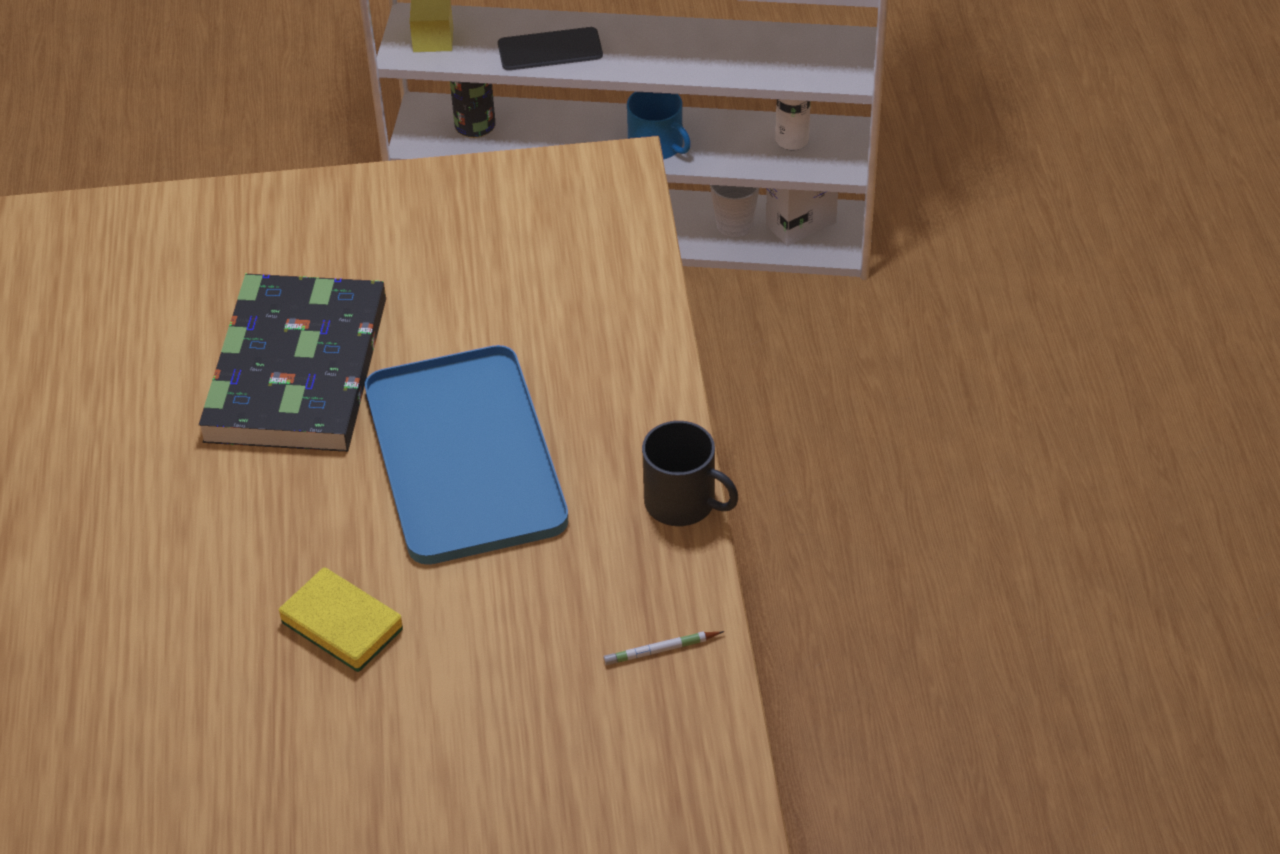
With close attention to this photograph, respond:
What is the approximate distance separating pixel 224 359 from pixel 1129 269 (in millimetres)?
1648

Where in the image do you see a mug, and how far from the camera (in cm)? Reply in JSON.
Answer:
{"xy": [682, 474], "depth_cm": 245.5}

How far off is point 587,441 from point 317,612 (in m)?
0.38

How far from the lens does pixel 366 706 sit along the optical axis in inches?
93.13

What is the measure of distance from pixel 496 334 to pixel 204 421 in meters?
0.36

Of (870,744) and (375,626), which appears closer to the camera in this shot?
(375,626)

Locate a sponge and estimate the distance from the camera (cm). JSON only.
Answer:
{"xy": [341, 619], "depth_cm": 241.2}

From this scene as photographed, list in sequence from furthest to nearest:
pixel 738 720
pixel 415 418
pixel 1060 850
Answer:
1. pixel 1060 850
2. pixel 415 418
3. pixel 738 720

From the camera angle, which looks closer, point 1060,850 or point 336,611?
point 336,611

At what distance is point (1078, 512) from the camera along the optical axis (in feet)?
11.00

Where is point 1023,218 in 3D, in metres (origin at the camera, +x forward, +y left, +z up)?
(3.780, -0.634, 0.345)

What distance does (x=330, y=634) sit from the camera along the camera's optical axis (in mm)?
2399

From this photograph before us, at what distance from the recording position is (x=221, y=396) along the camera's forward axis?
262.4 centimetres

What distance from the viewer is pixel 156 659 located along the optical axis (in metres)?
2.41

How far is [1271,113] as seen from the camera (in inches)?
155.28

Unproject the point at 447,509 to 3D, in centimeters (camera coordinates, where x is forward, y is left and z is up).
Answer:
(253.8, 21.4, -9.2)

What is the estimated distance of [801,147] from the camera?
141.91 inches

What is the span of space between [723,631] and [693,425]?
9.34 inches

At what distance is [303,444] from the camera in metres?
2.60
